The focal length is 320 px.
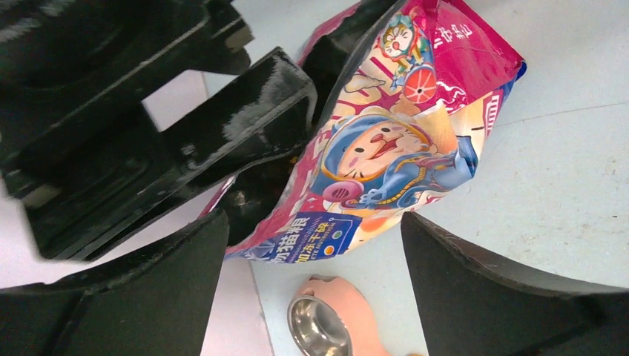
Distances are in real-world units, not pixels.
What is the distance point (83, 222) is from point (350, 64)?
12.4 centimetres

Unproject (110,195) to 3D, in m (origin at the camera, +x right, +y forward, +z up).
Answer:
(-0.065, 0.100, -0.005)

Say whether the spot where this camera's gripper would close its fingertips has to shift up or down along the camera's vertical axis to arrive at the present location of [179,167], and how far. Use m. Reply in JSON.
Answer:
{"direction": "up", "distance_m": 0.021}

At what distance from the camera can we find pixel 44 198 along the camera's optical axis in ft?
0.323

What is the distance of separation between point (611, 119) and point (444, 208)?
0.181 m

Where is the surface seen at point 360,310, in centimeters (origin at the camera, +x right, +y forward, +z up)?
(6.9, 49.8, -20.6)

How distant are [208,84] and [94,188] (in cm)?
59.9

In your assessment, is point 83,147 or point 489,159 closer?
point 83,147

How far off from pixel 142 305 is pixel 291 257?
23.9cm

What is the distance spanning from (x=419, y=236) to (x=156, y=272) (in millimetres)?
90

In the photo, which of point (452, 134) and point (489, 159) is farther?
point (489, 159)

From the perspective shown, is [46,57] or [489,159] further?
[489,159]

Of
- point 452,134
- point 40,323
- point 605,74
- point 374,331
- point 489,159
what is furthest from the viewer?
point 374,331

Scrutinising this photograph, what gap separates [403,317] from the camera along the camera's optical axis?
47.3cm

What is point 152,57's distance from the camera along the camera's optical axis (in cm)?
9.1

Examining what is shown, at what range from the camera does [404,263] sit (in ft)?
1.487

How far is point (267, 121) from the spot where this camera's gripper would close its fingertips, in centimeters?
5.7

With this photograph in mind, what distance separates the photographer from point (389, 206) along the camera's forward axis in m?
0.312

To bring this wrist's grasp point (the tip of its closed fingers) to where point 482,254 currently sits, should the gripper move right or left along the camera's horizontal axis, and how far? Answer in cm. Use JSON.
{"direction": "right", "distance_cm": 5.1}

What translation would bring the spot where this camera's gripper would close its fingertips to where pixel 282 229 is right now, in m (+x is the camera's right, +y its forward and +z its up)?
(-0.025, 0.114, -0.024)

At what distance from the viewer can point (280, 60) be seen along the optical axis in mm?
113

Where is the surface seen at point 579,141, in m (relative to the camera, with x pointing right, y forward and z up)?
(0.256, 0.307, 0.037)

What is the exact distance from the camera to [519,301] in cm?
6.3

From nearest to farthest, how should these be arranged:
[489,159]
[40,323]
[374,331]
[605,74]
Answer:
[40,323] → [605,74] → [489,159] → [374,331]

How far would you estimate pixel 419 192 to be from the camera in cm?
31.0

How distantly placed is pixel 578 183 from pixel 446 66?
0.194 metres

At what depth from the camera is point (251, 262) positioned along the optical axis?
2.234ft
